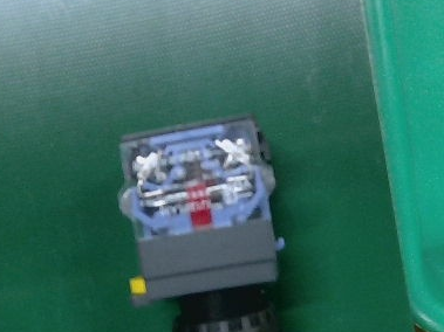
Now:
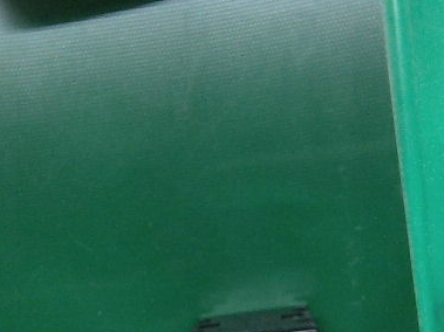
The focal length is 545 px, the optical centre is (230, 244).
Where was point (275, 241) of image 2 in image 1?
hidden
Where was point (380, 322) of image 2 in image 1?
[361, 252]
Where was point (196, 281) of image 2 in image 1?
hidden
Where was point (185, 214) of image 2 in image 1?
hidden
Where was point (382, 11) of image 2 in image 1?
out of view
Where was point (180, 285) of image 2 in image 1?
hidden
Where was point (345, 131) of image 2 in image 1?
[317, 55]
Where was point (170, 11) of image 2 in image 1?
out of view
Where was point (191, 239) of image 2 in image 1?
hidden
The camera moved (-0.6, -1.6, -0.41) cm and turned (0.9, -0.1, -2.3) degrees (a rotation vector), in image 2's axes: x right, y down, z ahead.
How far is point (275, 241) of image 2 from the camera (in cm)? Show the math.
Match in image 1: hidden, so can't triangulate
Depth by eye ≈ 15.2 cm
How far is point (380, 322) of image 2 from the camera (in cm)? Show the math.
Match in image 1: (361, 252)
Lens distortion: small
With the camera's turn undone = (361, 252) rotated by (-0.9, 0.1, 2.3) degrees = (361, 266)
Disparity in y = 266 - 322 = -56 px
Pixels from centre = 266 - 244 = 22 px
Depth = (focal length × move down - pixels from centre × move ahead) / disparity = (545 × (-1.6) - 22 × (-0.41)) / (-56) = (-872 - (-9.02)) / (-56) = -862.98 / (-56) = 15.4 cm
